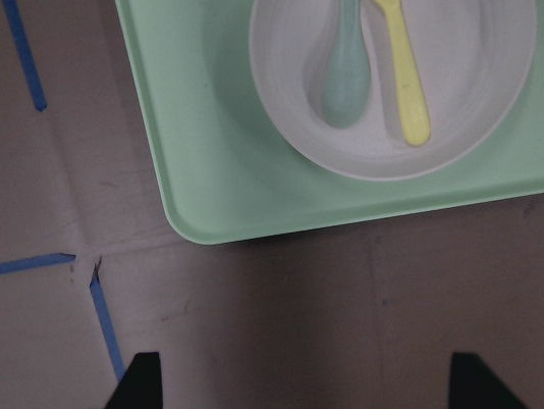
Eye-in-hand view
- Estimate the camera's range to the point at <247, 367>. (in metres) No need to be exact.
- The depth is 0.42 m.
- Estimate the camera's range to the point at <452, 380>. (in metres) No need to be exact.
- The depth is 0.14 m.
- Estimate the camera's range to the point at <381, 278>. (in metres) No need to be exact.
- The depth is 0.40 m.
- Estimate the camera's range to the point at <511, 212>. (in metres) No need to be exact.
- The depth is 0.40 m.
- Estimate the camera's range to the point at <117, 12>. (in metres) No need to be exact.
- The depth is 0.34 m.
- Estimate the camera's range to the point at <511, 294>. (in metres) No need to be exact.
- The depth is 0.41 m.
